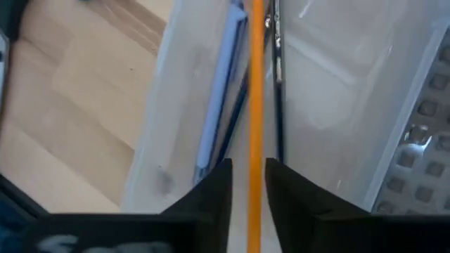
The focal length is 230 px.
lateral and vertical TCP move to the blue pen (cm; count right and down as positive) = (-0.4, -7.0)
forward distance from the jaw tips along the gripper's pointing direction to the blue pen (cm) = 6.9
